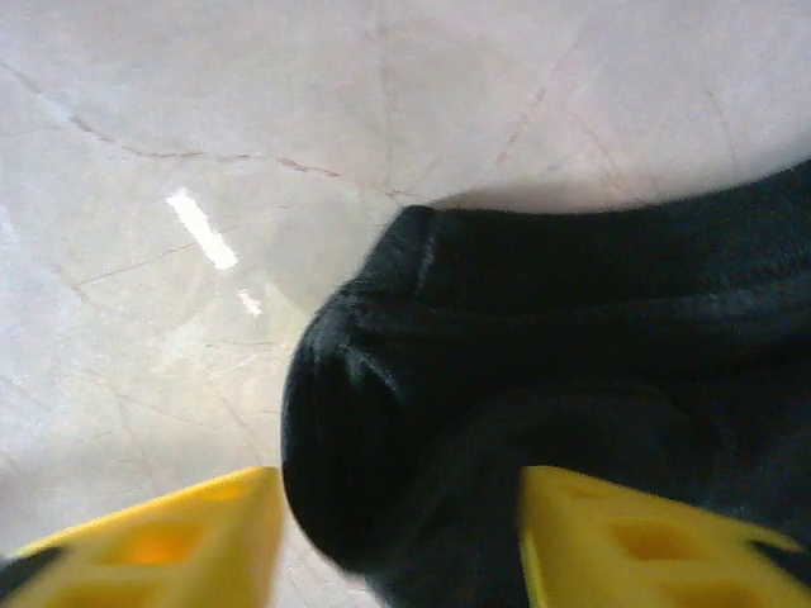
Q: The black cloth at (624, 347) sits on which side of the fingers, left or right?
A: right
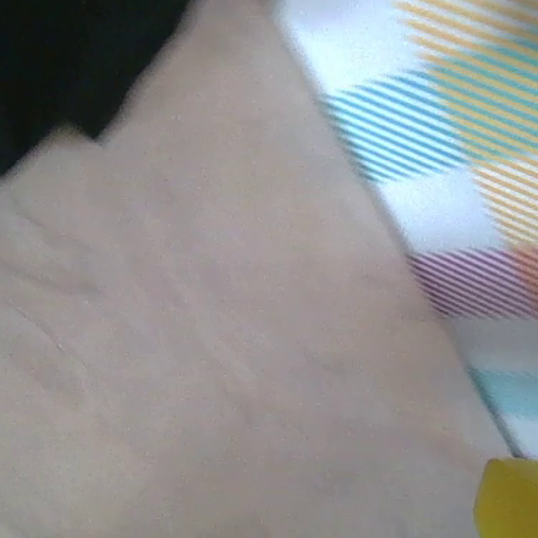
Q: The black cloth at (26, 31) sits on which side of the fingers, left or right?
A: left
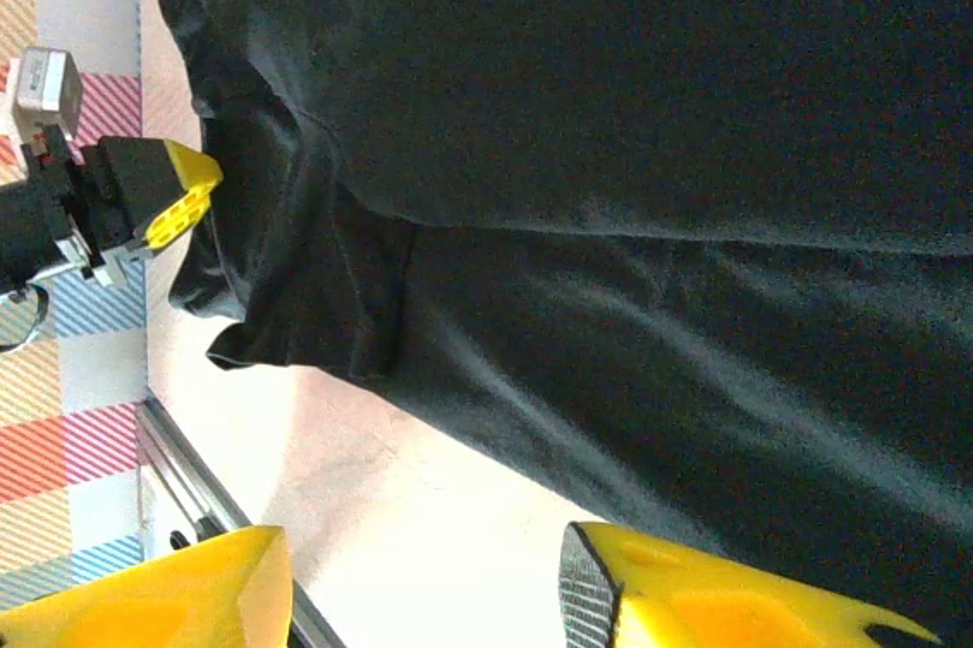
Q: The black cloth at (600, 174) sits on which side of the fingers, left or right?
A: right
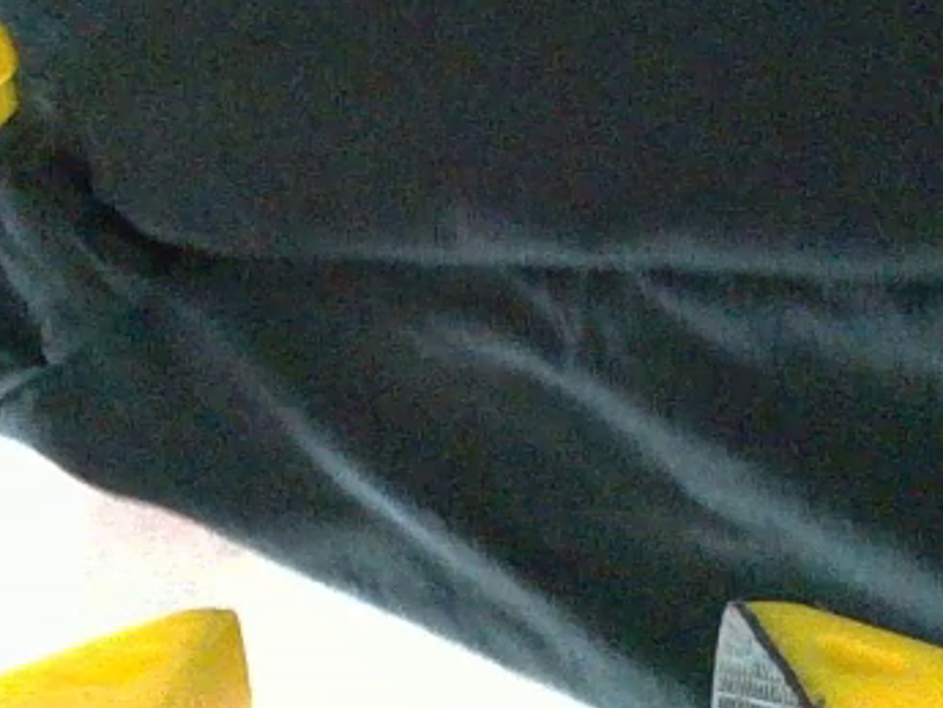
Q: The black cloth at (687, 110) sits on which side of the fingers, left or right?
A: right
